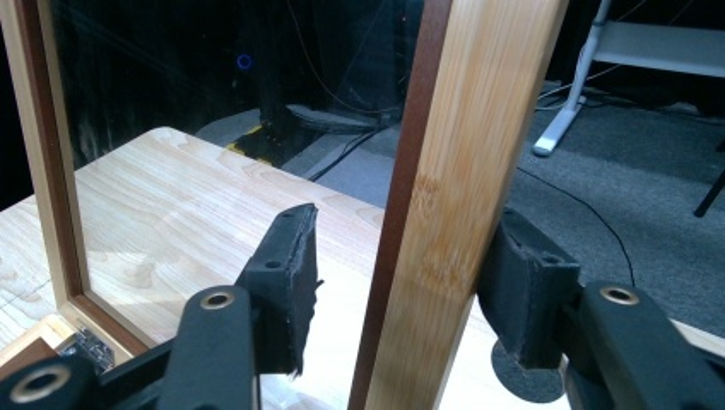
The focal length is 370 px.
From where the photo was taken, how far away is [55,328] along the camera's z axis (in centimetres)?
21.6

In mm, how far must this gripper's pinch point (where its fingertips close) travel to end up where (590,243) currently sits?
1212

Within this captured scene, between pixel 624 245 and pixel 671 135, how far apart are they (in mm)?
686

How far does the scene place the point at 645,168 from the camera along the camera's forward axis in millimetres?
1328

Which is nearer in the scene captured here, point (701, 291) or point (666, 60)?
point (701, 291)

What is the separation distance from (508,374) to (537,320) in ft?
0.69

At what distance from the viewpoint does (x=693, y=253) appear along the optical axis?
105.3 centimetres

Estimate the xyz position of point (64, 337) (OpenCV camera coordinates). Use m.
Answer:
(-0.172, 0.077, 0.213)

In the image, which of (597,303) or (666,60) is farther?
(666,60)

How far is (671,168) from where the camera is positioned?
4.319 feet

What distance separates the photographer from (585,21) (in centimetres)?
155.2

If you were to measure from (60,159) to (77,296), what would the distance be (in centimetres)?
8.3

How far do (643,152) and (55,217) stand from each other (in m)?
1.72

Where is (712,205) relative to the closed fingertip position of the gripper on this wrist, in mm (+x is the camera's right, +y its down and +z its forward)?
(1103, -3, 1060)

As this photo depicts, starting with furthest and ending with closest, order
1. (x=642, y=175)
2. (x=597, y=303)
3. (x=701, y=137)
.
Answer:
(x=701, y=137) > (x=642, y=175) > (x=597, y=303)

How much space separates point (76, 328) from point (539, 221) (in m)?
1.22

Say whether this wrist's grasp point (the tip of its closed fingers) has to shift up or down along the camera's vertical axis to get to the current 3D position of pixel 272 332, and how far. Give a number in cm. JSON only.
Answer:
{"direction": "down", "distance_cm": 1.9}

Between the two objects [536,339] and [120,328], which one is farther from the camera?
[120,328]

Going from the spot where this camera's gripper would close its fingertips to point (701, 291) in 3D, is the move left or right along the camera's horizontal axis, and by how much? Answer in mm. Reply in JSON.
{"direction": "right", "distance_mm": 883}

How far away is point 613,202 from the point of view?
48.00 inches

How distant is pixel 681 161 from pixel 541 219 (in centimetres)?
63.2

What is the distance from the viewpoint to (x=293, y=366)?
3.03 inches

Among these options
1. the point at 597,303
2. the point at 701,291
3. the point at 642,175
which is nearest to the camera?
the point at 597,303

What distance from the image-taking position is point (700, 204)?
3.873 ft

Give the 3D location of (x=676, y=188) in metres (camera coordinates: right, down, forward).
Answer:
(1.058, -0.054, 1.241)

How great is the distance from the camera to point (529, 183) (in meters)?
1.32

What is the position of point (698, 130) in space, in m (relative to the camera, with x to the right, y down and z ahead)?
(1.328, -0.293, 1.457)
